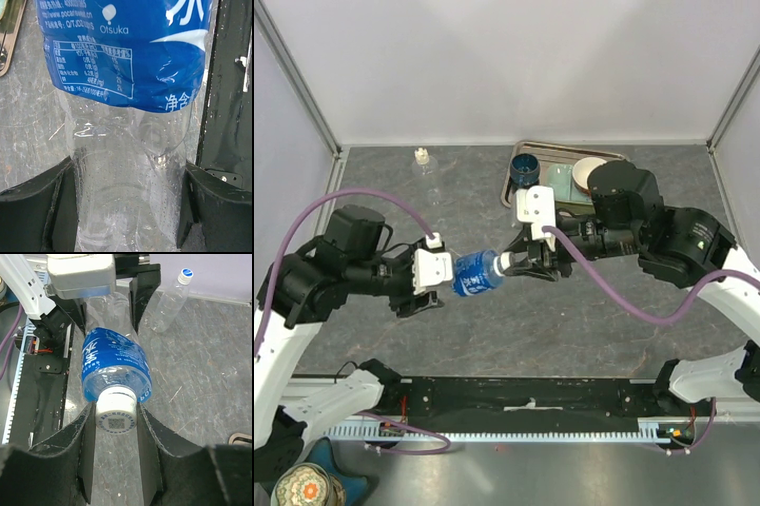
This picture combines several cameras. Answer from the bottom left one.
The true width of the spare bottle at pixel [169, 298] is 6 centimetres.
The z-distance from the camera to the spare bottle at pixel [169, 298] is 55 centimetres.
